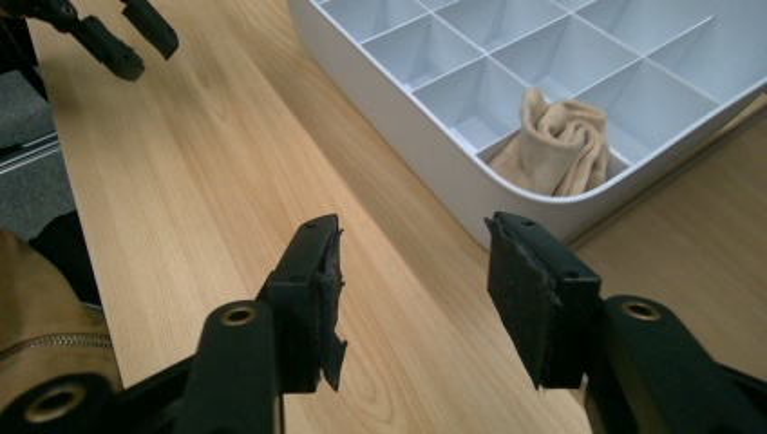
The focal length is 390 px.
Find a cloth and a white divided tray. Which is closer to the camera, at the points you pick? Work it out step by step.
Cloth: pixel (550, 161), depth: about 20.5 cm
White divided tray: pixel (435, 62), depth: about 31.6 cm
Depths: 20.5 < 31.6
Closer to the camera: cloth
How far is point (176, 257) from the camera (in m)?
0.26
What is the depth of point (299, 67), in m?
0.35
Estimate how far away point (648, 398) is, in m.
0.05
